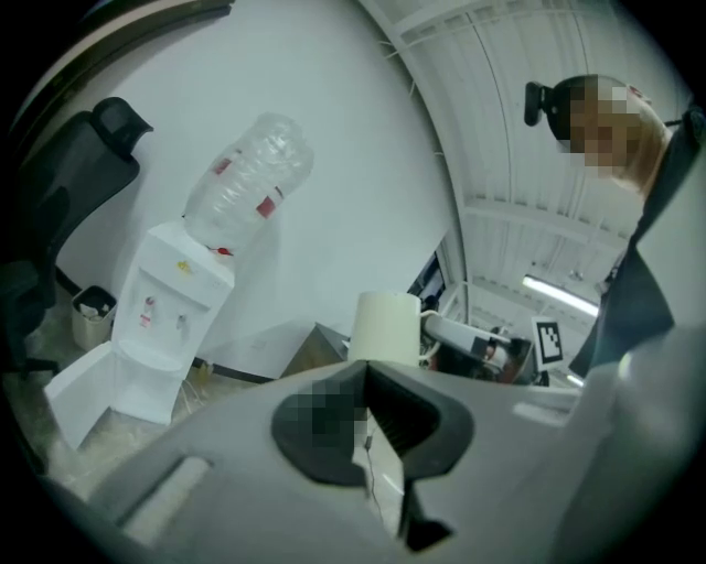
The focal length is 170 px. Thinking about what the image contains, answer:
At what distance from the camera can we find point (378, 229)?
1.27 m

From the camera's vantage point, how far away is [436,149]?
1349 millimetres

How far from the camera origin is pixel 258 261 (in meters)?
0.82

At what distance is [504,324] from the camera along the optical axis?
3363 mm

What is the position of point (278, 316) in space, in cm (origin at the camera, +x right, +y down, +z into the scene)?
(-51.4, 24.4, 99.5)

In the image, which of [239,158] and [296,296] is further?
[296,296]

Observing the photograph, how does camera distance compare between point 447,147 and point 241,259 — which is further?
point 447,147

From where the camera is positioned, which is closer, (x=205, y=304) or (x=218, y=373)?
(x=205, y=304)

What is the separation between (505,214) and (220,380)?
112.03 inches

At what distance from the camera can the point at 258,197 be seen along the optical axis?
0.42m

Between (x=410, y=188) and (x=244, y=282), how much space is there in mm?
1450

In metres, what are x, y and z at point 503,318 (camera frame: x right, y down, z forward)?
(3.659, 1.016, 3.370)

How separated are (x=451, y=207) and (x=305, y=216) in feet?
6.17

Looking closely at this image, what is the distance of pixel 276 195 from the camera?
0.46m

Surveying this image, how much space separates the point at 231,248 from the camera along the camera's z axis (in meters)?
0.44

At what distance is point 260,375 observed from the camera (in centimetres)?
103.7

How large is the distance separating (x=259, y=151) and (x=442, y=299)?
357.0 cm

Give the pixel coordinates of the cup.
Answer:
[386, 328]
